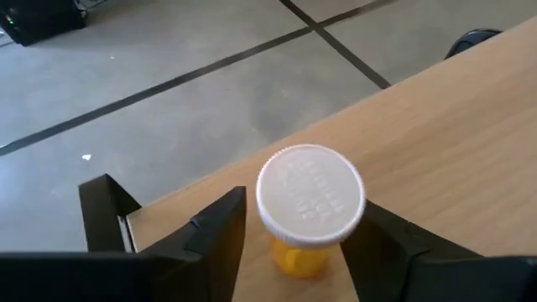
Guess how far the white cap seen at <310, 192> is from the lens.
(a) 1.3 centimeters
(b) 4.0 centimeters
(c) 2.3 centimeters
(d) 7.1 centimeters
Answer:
(d)
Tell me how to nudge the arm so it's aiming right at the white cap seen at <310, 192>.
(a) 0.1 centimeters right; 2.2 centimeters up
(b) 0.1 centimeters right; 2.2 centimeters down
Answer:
(a)
